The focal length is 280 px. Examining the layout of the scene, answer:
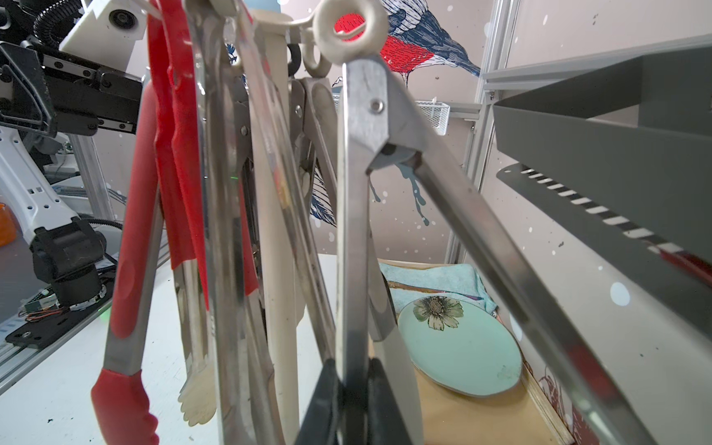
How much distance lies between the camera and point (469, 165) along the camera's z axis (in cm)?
66.7

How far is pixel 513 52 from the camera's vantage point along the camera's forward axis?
1.792 ft

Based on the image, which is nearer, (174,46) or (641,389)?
(174,46)

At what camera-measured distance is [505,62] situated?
1.854 ft

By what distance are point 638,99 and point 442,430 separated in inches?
15.21

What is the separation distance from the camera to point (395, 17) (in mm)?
584

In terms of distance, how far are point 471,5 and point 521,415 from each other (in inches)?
26.73

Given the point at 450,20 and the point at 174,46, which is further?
the point at 450,20

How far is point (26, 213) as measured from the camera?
0.429 metres

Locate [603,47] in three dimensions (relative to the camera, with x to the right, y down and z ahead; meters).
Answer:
(0.305, -0.202, 0.344)

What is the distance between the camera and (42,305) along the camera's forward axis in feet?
1.606

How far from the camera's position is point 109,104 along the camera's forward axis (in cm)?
28.9

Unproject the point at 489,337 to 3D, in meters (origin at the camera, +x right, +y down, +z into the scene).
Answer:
(0.229, 0.185, 0.492)

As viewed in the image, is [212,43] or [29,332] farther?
[29,332]

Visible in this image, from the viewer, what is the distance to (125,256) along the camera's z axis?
0.415 ft

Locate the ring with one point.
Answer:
[350, 23]

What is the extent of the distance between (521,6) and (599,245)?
0.585 m

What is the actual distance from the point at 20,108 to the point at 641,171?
0.414m
